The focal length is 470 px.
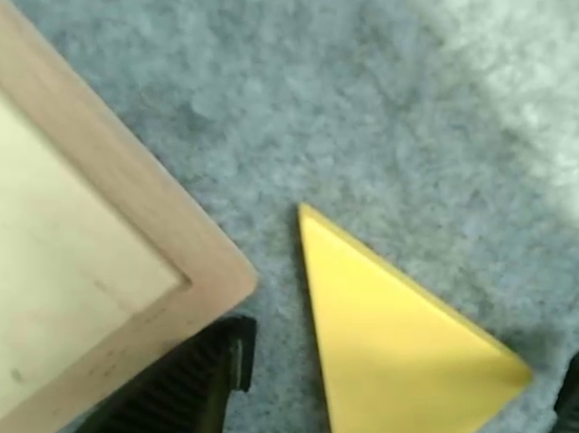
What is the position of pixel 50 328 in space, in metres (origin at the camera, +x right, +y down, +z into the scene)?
(-0.058, 0.027, 0.115)

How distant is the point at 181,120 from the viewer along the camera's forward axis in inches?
3.86

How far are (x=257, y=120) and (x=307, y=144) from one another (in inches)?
0.45

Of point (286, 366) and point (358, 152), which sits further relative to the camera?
point (286, 366)

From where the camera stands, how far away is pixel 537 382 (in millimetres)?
121

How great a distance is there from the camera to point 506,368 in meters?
0.106

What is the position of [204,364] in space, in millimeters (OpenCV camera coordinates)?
(-18, 31, 99)

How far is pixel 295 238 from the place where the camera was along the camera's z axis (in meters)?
0.107

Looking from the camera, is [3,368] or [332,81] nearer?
[332,81]

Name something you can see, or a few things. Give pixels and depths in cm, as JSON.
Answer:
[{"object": "yellow triangle", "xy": [405, 379], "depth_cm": 10.9}]

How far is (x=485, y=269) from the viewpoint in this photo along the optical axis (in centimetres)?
10.9

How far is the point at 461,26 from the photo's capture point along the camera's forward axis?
0.091 m

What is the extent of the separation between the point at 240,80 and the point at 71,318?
70 mm

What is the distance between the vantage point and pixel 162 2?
90 mm

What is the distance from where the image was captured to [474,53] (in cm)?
9.3

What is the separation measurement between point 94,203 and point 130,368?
1.56 inches

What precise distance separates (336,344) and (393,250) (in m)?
0.025
